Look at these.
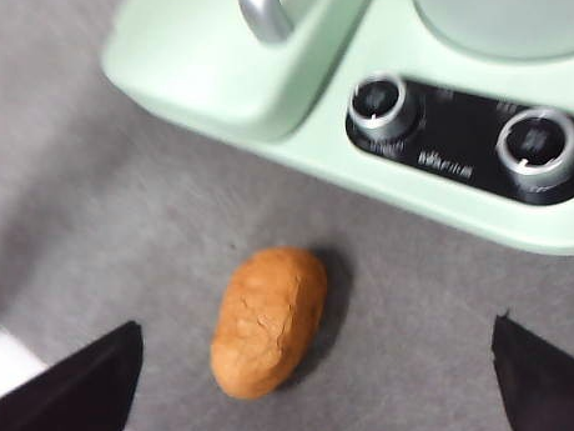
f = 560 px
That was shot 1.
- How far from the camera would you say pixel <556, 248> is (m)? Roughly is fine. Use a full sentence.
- Relative to the camera, pixel <556, 248> sits at a depth of 0.25 m.
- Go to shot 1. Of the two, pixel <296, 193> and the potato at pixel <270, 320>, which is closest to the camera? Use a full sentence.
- Comparing how far pixel <296, 193> and the potato at pixel <270, 320> are from the camera, the nearer is the potato at pixel <270, 320>.
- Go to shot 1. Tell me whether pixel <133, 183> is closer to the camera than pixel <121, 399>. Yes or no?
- no
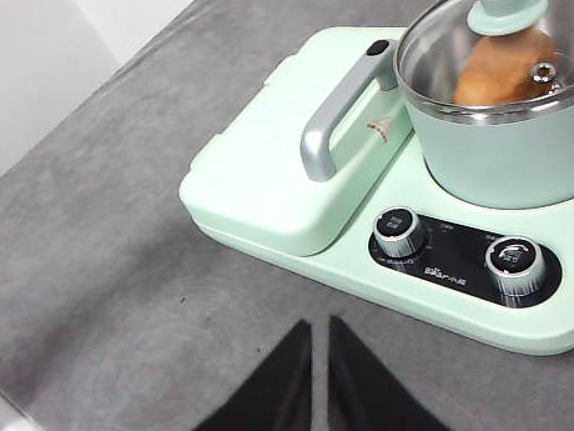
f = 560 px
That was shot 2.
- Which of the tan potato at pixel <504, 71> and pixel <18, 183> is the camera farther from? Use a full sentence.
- Of the two, the tan potato at pixel <504, 71> and pixel <18, 183>, the farther is pixel <18, 183>.
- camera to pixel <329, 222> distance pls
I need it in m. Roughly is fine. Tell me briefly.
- The photo places pixel <329, 222> at a depth of 0.42 m.
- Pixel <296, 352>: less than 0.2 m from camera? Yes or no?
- yes
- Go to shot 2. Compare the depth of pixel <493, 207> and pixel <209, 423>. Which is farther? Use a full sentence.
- Checking pixel <493, 207> against pixel <209, 423>, the farther from the camera turns out to be pixel <493, 207>.
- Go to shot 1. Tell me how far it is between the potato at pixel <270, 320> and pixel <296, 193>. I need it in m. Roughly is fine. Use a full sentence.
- The distance separating the potato at pixel <270, 320> and pixel <296, 193> is roughly 0.11 m.
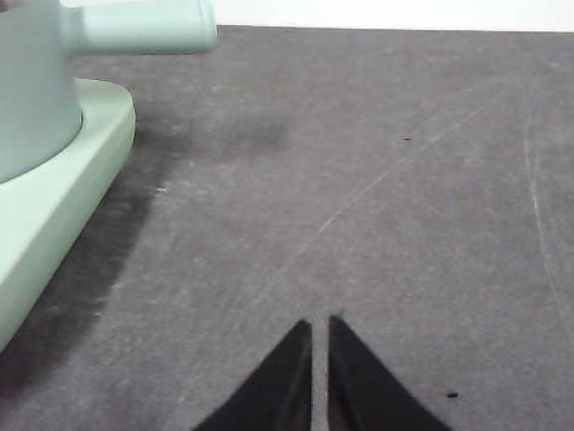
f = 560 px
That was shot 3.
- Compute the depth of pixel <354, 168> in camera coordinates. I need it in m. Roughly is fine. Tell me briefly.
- The camera depth at pixel <354, 168> is 0.41 m.
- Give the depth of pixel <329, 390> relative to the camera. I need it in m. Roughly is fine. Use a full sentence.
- Relative to the camera, pixel <329, 390> sits at a depth of 0.11 m.
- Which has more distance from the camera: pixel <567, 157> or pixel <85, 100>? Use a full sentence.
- Out of pixel <85, 100> and pixel <567, 157>, the one further from the camera is pixel <567, 157>.
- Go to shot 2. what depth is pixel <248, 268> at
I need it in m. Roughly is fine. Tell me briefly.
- The distance between the lens and pixel <248, 268> is 0.53 m.
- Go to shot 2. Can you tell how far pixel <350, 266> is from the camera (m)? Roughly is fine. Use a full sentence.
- The estimated depth of pixel <350, 266> from the camera is 0.41 m.
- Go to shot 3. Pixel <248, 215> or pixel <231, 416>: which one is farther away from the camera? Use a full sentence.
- Of pixel <248, 215> and pixel <231, 416>, the camera is farther from pixel <248, 215>.
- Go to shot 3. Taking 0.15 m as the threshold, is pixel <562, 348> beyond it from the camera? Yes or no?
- yes
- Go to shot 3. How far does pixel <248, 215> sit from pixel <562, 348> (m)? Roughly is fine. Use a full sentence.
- The direct distance between pixel <562, 348> and pixel <248, 215> works out to 0.19 m.
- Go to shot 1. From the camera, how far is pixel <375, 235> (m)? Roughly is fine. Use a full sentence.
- Relative to the camera, pixel <375, 235> sits at a depth of 0.35 m.
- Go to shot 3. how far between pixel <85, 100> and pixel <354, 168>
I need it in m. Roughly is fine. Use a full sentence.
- Measured point to point, pixel <85, 100> and pixel <354, 168> are 0.19 m apart.
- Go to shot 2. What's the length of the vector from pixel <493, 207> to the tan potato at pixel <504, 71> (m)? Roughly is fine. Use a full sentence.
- The Euclidean distance from pixel <493, 207> to the tan potato at pixel <504, 71> measures 0.09 m.
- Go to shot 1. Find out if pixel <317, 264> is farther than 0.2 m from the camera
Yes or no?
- yes
